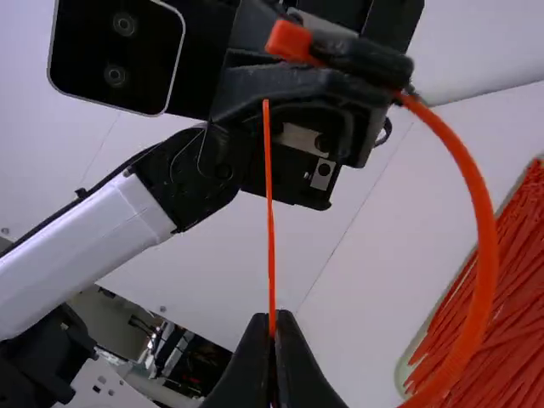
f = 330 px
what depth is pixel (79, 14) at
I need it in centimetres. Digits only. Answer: 11.2
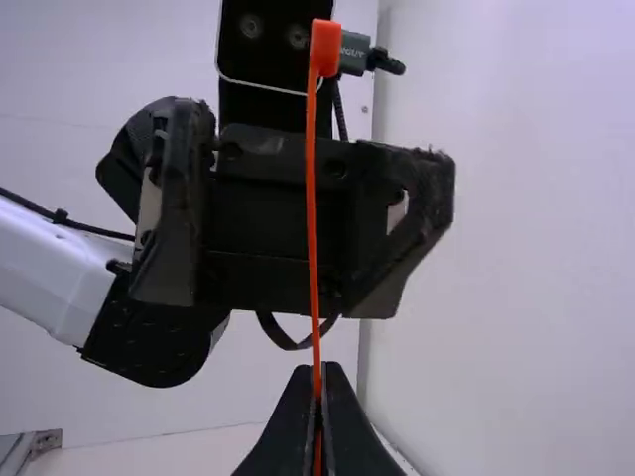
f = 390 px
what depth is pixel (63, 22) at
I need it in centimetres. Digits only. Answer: 69.6
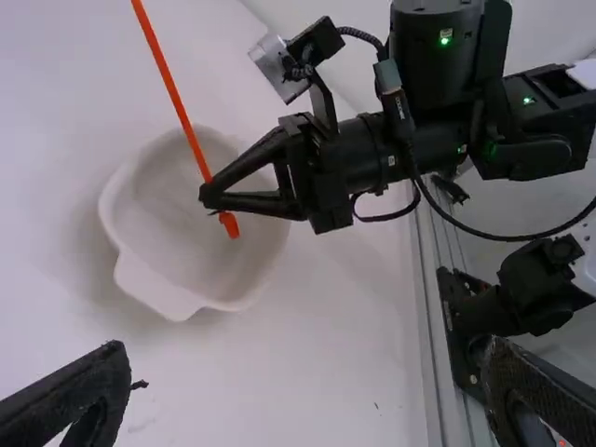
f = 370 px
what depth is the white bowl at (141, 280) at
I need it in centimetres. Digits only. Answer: 23.2
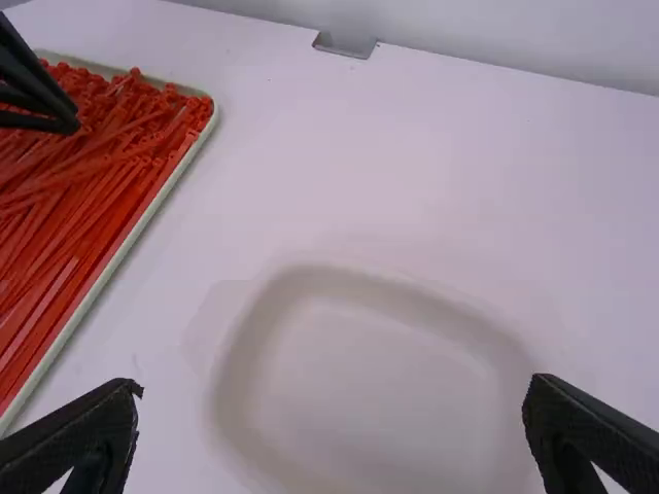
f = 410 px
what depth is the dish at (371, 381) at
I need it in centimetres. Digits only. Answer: 26.7
